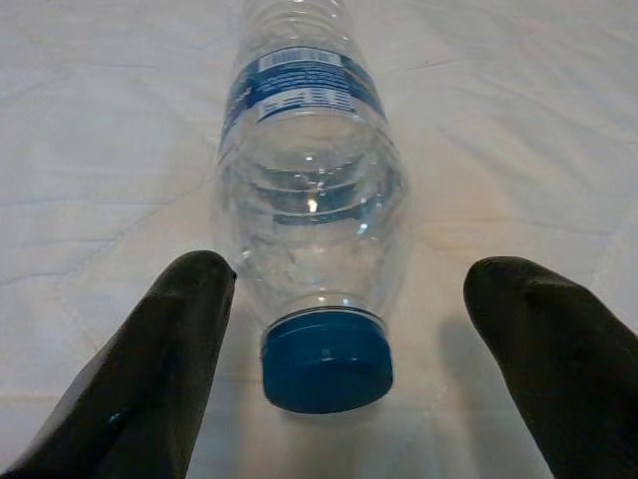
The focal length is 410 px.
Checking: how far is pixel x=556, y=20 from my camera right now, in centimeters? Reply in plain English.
Relative to the camera, pixel x=556, y=20 sits at a depth of 27.1 centimeters.
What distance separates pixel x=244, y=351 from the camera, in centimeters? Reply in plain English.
The depth at pixel x=244, y=351 is 13.2 centimeters.
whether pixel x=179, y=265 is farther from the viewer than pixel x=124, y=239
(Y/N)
N
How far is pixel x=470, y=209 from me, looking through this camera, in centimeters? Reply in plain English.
The depth of pixel x=470, y=209 is 17.0 centimeters.
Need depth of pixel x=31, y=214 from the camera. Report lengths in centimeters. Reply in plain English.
The distance from the camera to pixel x=31, y=214 is 16.3 centimeters.
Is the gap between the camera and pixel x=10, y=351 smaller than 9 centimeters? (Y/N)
N
